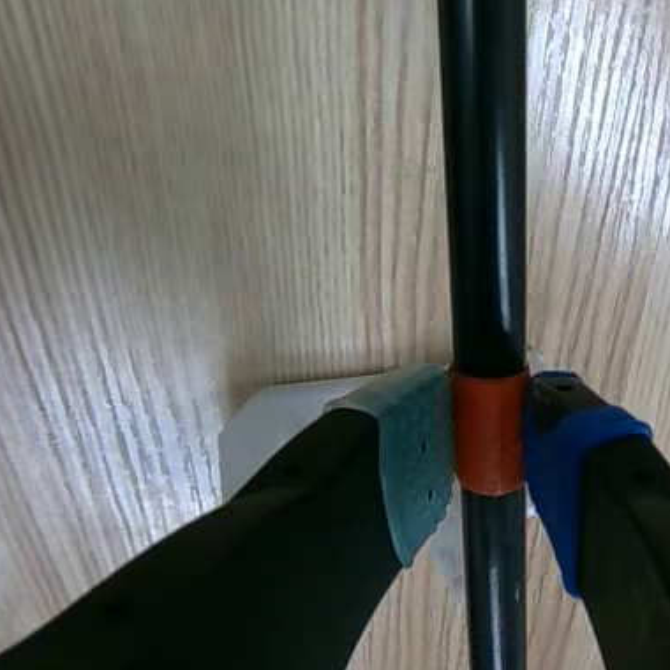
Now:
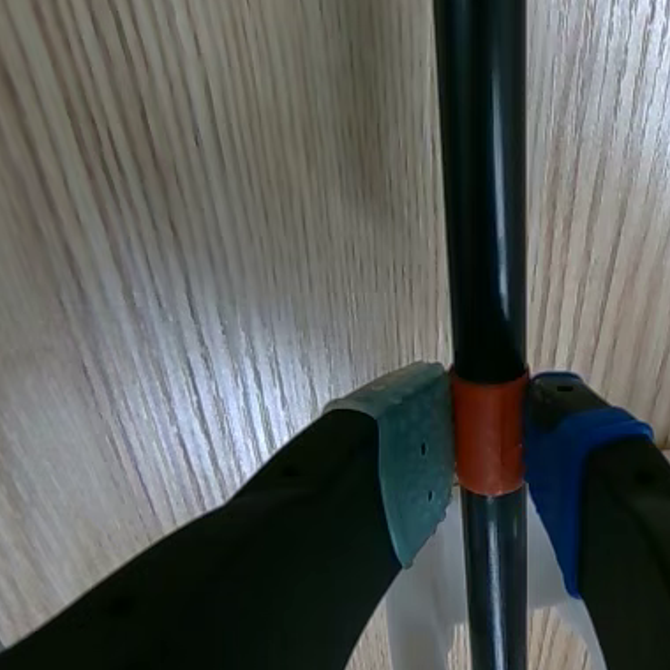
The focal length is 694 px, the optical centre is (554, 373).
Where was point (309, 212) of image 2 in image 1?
[123, 94]
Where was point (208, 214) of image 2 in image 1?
[19, 88]
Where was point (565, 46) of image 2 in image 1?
out of view
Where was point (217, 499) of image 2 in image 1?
[50, 394]
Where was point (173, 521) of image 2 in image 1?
[4, 416]
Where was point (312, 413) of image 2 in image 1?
[143, 304]
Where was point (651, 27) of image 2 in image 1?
out of view
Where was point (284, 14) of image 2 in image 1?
out of view
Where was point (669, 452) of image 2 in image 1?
hidden
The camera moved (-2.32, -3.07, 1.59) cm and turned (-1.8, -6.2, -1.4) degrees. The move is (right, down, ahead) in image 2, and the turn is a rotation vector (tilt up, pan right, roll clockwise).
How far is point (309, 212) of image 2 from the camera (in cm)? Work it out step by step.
Same point in image 1: (123, 94)
Lens distortion: too large to triangulate
Depth ≈ 11.8 cm
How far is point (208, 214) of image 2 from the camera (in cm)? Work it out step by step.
Same point in image 1: (19, 88)
Lens distortion: too large to triangulate
Depth ≈ 11.3 cm
